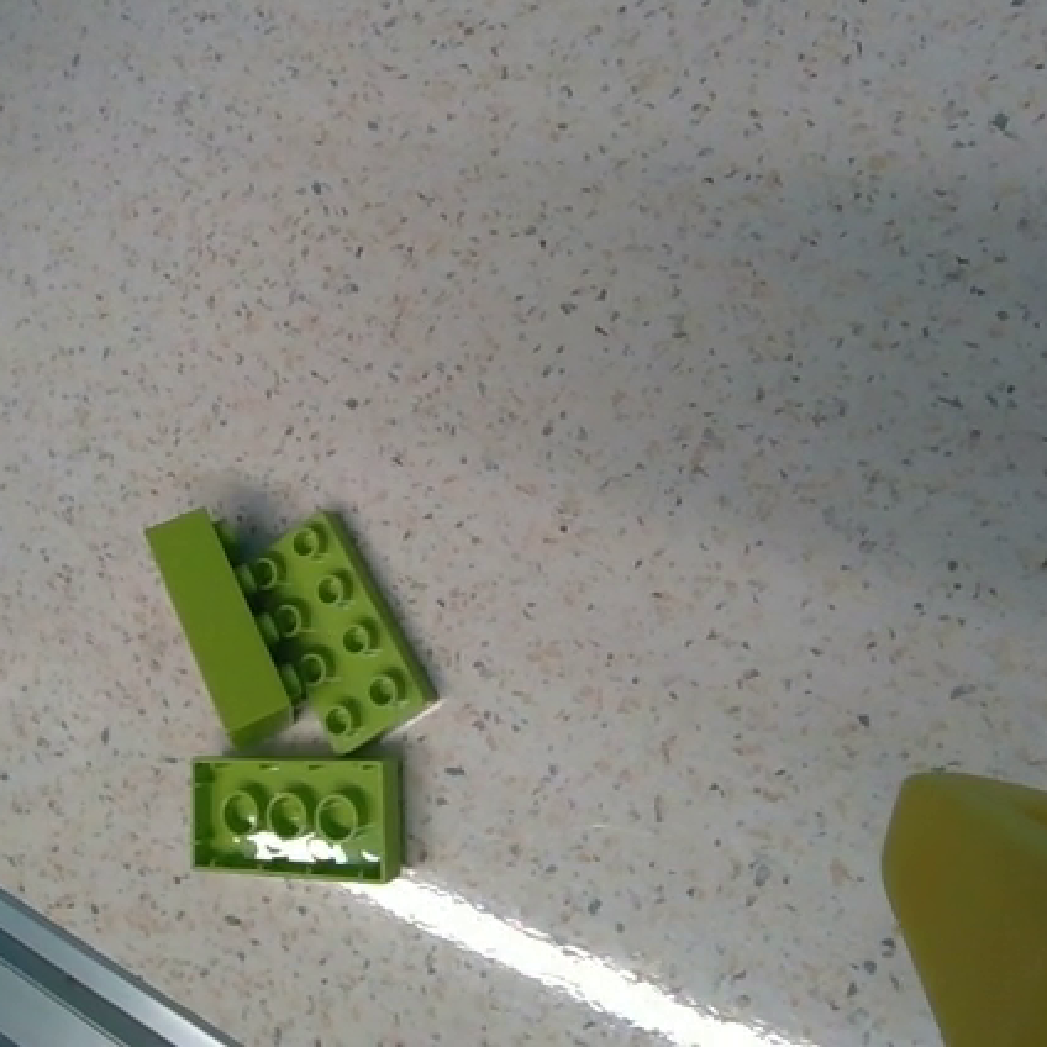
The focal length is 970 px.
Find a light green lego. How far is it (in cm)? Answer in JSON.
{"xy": [285, 818], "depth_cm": 27.4}
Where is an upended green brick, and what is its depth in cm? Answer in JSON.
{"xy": [253, 702], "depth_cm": 25.8}
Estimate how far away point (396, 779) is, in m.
0.26
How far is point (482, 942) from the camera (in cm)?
25.1
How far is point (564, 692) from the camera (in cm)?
25.2
